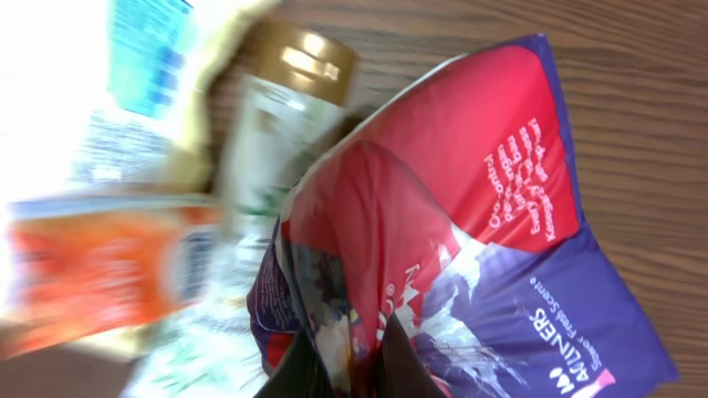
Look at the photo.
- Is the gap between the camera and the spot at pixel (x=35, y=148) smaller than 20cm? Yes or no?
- Yes.
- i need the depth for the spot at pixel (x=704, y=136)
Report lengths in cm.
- 24.7cm.
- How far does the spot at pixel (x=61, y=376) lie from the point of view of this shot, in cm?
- 19.8cm.
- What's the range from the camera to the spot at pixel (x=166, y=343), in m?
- 0.185m.
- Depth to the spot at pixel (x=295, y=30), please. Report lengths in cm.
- 15.4cm.
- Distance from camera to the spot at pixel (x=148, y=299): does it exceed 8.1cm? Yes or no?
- Yes.
